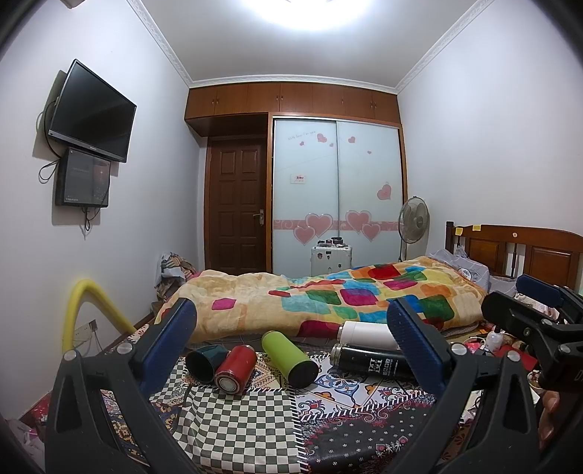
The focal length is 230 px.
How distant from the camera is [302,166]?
7.696ft

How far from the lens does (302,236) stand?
239.7 cm

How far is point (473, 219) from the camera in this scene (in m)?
1.30

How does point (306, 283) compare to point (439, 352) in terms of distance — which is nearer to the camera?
point (439, 352)

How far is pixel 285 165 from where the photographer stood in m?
2.34

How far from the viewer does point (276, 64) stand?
1959 mm

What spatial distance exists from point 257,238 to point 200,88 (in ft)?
6.86

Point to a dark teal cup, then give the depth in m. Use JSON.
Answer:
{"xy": [204, 361], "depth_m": 0.397}

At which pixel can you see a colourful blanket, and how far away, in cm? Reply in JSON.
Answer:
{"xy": [329, 296], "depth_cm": 95.3}

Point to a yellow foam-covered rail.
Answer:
(87, 286)

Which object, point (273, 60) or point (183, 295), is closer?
point (183, 295)

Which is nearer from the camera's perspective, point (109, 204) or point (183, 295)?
point (183, 295)

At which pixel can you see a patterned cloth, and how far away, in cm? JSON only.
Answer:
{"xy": [240, 419], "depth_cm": 27.9}

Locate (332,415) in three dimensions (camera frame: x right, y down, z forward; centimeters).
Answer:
(6.7, 29.6, 29.0)

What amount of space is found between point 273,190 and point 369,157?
3.696ft

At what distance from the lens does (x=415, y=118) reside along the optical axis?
1.96 m

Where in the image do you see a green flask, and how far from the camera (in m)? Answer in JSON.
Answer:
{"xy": [290, 358], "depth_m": 0.399}

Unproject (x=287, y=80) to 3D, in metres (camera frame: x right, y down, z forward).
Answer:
(-0.044, -1.813, 2.211)

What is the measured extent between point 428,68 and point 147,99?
261.2cm

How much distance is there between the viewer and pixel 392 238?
2.39 meters

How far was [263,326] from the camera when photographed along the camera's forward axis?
70.2 centimetres

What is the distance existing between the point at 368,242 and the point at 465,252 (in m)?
1.14

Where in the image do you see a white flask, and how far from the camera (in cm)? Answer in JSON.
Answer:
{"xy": [368, 335], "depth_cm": 45.6}
